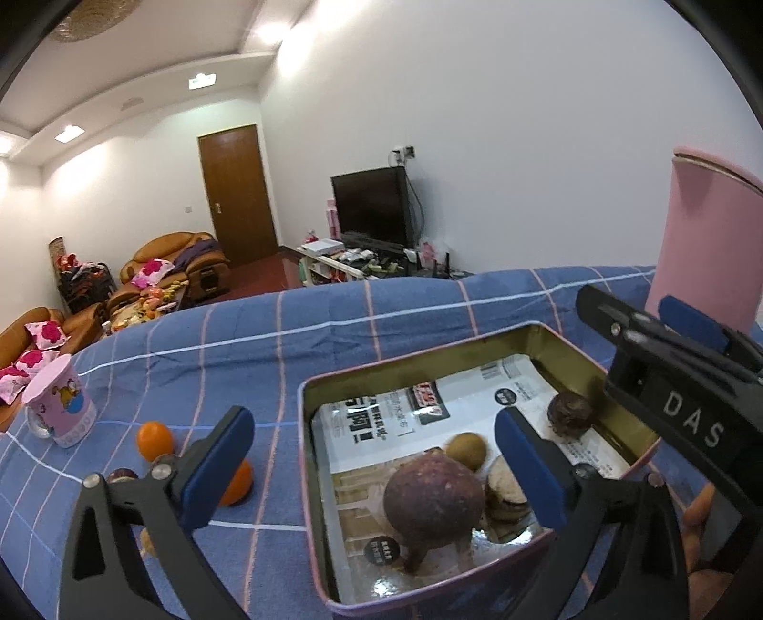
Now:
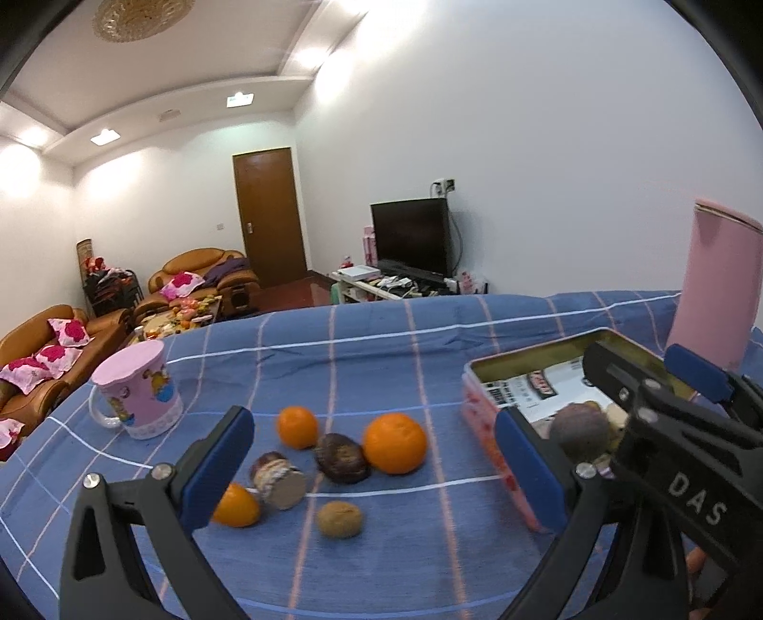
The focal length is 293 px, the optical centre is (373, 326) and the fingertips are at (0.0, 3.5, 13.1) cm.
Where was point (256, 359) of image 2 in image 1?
[146, 367]
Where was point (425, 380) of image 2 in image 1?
[287, 391]
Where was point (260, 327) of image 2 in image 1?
[149, 333]
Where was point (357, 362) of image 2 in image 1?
[226, 369]
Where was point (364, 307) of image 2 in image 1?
[235, 305]
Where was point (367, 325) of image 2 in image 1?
[236, 327]
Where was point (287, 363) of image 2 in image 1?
[169, 370]
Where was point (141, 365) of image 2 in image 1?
[49, 383]
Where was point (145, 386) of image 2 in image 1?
[55, 401]
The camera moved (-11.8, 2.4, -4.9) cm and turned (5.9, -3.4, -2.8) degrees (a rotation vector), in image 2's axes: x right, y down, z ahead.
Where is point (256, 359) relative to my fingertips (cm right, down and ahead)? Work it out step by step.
Same point in image 1: (146, 367)
Lens distortion: too large to triangulate
Estimated depth ≈ 32.7 cm
Right of the camera ≈ -13.8 cm
Down from the camera ≈ 4.0 cm
Offset = (right, down, depth) - fingertips = (-13.8, 4.0, 32.7) - (0.0, 3.5, 13.1) = (-13.8, 0.5, 19.6) cm
Between the fingers? no
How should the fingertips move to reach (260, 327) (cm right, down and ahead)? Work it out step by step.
Same point in image 1: (149, 333)
Lens distortion: too large to triangulate
Estimated depth ≈ 34.6 cm
Right of the camera ≈ -14.1 cm
Down from the camera ≈ 0.2 cm
Offset = (right, down, depth) - fingertips = (-14.1, 0.2, 34.6) - (0.0, 3.5, 13.1) = (-14.1, -3.3, 21.5) cm
Between the fingers? no
